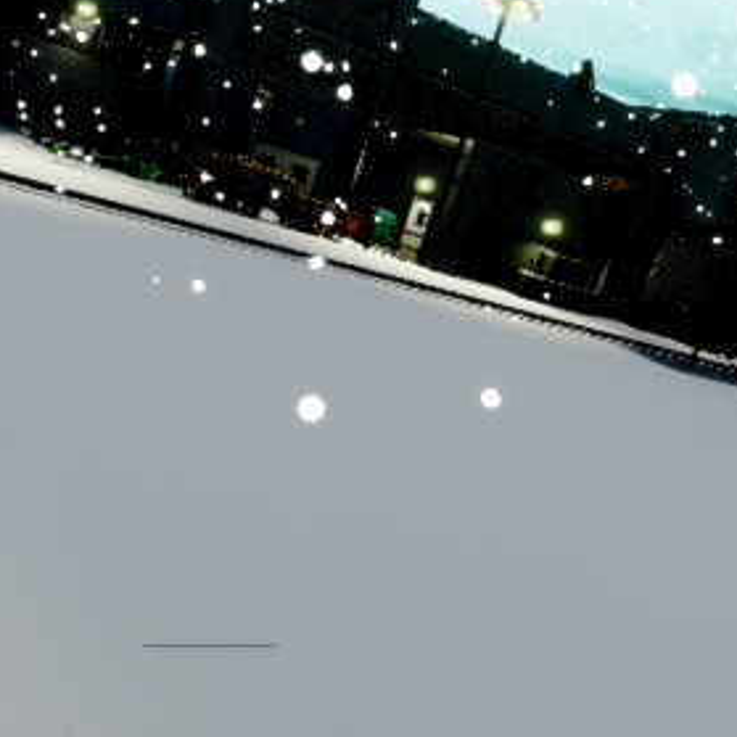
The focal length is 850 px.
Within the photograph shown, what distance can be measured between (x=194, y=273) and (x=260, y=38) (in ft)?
66.7

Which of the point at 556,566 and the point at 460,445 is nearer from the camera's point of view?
the point at 556,566

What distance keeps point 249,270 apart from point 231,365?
833cm

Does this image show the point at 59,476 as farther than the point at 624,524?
No

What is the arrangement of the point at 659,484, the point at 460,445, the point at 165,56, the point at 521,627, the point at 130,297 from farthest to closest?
the point at 165,56 > the point at 130,297 > the point at 659,484 > the point at 460,445 > the point at 521,627

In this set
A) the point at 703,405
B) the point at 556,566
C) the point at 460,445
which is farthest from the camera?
the point at 703,405

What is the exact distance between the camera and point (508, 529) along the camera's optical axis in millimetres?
8511

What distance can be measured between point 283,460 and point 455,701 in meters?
3.54

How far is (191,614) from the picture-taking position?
5.43m

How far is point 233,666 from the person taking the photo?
5047mm

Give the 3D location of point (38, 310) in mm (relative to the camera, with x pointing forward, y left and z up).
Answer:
(10803, 4089, 771)

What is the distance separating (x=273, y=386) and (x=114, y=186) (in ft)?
52.1

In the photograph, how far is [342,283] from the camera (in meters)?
21.8

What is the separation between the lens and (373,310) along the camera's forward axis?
63.1 feet

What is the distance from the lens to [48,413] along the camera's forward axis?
778 cm

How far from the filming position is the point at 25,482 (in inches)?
252

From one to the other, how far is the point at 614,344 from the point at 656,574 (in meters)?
21.0

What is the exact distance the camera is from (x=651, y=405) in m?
18.7

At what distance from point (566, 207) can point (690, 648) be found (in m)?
27.1

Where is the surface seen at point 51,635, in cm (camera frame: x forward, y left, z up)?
(483, 170, -142)

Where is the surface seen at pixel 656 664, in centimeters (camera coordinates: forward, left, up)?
(669, -227, -229)

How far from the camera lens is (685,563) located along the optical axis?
30.1ft

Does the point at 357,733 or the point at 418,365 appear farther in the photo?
the point at 418,365
